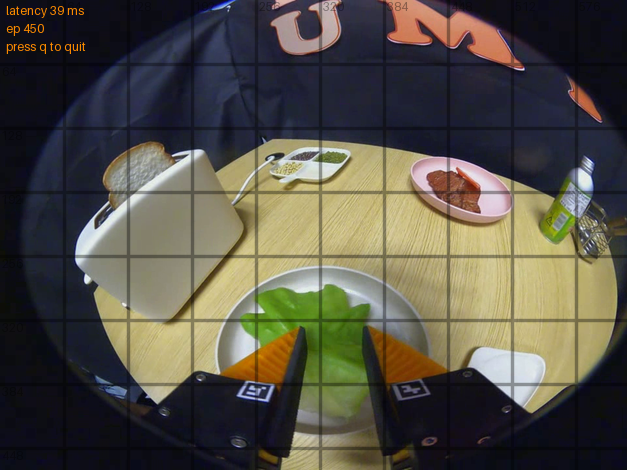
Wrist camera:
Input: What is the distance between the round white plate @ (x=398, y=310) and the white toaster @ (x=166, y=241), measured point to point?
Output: 26 cm
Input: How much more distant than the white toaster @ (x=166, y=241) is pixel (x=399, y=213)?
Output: 11 cm
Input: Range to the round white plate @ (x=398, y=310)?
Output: 18 cm
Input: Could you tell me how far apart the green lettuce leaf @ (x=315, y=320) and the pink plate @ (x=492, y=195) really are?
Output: 39 cm
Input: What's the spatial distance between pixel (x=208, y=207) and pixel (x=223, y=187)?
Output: 29 cm
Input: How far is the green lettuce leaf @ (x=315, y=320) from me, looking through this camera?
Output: 17 cm
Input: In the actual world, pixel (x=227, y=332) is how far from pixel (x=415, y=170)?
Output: 42 cm
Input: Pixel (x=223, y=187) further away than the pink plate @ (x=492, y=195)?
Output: yep
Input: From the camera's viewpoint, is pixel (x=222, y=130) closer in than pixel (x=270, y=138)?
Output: yep
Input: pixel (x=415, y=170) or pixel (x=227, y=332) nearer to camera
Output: pixel (x=227, y=332)
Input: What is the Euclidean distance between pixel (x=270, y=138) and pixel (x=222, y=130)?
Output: 23 cm
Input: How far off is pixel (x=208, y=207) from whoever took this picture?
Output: 24 cm
